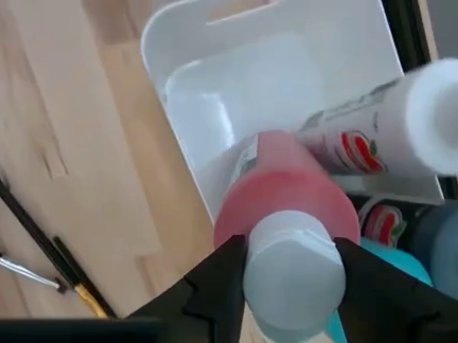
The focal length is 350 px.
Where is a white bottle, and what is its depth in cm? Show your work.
Position in the image: (422, 128)
Opposite edges: (407, 74), (450, 174)
Apparent size = √((450 - 407)² + (174 - 74)²) = 109 px
Actual size ≈ 4.7 cm
Distance = focal length · actual size / apparent size = 350 · 4.7 / 109 = 15.1 cm
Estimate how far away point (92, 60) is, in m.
0.238
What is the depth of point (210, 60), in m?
0.254
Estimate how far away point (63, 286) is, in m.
0.237
